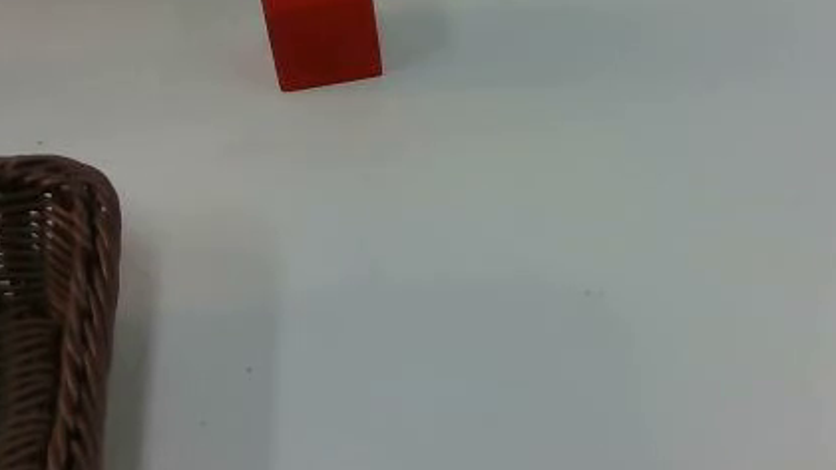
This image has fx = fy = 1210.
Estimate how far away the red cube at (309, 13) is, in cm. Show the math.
Actual size ≈ 4.6 cm
Opposite edges: (266, 22), (370, 1)
Size in the image = √((370 − 266)² + (22 − 1)²) = 106 px
Depth = focal length × actual size ÷ size in the image = 1210 × 4.6 ÷ 106 = 52.5 cm
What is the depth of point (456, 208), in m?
0.516
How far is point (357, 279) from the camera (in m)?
0.494
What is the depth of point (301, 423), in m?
0.450
